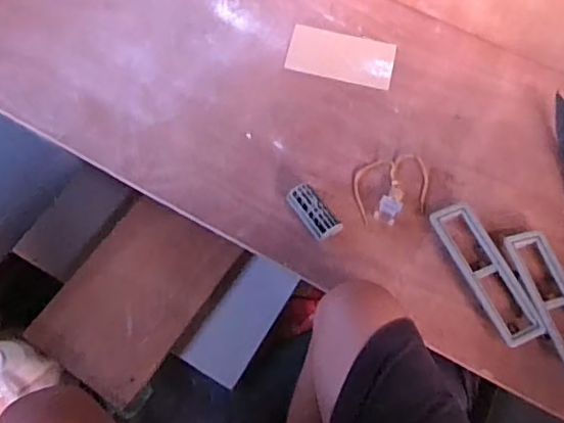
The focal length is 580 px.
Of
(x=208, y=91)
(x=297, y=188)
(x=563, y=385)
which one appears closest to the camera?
(x=563, y=385)

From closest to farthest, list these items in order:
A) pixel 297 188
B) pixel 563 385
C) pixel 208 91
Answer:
1. pixel 563 385
2. pixel 297 188
3. pixel 208 91

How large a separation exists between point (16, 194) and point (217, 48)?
15.54 inches

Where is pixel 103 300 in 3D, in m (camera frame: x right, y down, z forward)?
(-0.269, 0.135, 0.873)

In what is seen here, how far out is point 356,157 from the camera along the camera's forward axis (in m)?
0.893

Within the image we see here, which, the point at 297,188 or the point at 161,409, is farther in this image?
the point at 161,409

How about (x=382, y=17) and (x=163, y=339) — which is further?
(x=382, y=17)

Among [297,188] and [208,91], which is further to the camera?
[208,91]

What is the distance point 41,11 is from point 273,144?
0.465m

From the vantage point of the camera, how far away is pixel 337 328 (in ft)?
2.355

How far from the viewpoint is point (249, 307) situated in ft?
2.942

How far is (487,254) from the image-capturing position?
0.809m

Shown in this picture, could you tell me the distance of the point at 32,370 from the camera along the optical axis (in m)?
0.844

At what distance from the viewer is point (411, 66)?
974 millimetres

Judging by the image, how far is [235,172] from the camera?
871 millimetres

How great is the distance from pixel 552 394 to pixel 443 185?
32.5 centimetres

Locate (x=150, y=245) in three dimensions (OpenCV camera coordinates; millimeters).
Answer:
(-215, 56, 948)

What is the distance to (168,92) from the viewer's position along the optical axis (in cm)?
92.4

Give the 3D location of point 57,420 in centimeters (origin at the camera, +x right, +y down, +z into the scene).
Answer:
(-22.4, 20.8, 57.8)

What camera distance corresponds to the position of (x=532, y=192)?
2.857ft

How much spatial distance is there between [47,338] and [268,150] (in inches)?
17.11

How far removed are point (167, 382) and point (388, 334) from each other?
1.560 ft

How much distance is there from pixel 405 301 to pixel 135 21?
64.2 centimetres
